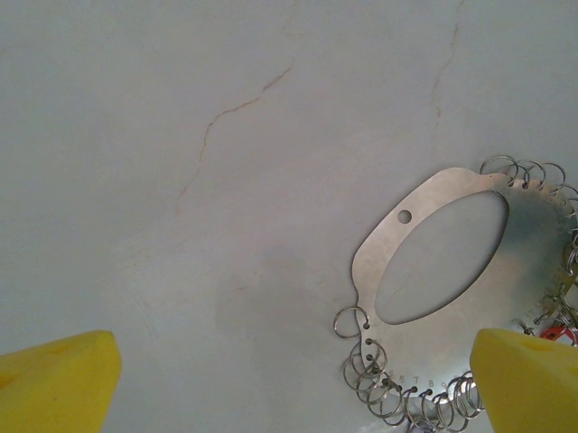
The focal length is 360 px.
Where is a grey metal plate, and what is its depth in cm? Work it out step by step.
Position in the image: (428, 347)
Opposite edges: (369, 337), (550, 194)
Size in pixels = sqrt((550 - 369)^2 + (337 - 194)^2) = 231 px
Physical size ≈ 15.6 cm
Distance from the camera = focal length * physical size / size in pixels = 360 * 15.6 / 231 = 24.3 cm
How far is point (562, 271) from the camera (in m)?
0.232
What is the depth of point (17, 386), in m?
0.065
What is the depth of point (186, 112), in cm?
23.9
